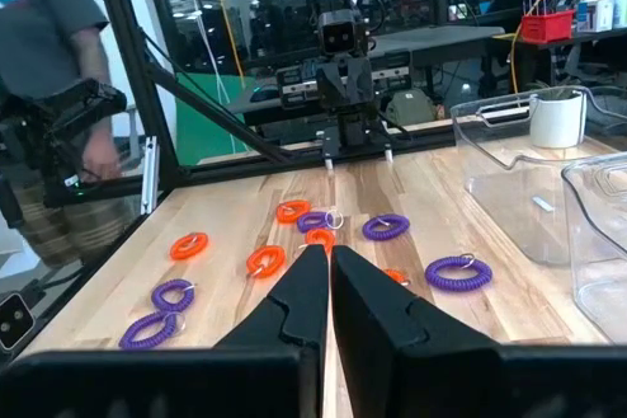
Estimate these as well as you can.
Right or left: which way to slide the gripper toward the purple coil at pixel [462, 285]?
Hmm, right.
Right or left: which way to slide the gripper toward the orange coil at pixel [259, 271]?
Hmm, left.
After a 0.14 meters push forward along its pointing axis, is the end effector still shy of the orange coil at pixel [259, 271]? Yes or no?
yes
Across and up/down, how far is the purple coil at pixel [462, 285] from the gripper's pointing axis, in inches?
Go 5.6 inches to the right and 6.1 inches down.
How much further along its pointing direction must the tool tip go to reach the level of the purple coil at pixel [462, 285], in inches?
Still 8.7 inches.
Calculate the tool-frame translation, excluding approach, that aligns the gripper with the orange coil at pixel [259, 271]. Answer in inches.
Aligning the claw with the orange coil at pixel [259, 271] in the gripper frame takes 1.9 inches to the left and 7.5 inches down.
